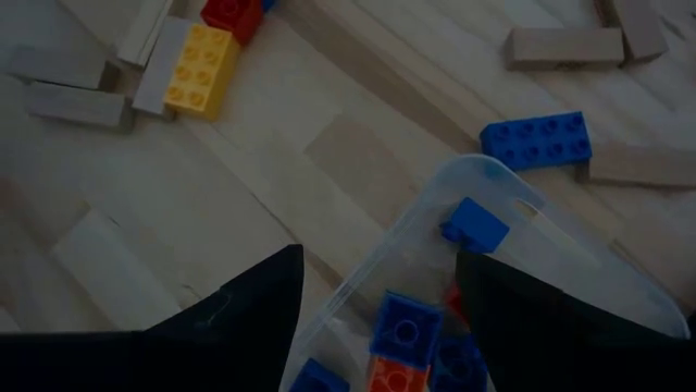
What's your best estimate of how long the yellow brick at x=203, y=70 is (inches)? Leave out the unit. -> 2.6
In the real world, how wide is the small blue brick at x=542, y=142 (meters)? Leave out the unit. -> 0.032
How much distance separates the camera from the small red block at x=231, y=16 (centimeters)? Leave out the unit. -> 25.4
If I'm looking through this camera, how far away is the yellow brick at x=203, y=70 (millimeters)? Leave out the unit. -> 252
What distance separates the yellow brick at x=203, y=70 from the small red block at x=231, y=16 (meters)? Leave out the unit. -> 0.044
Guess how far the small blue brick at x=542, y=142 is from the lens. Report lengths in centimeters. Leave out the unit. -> 23.3
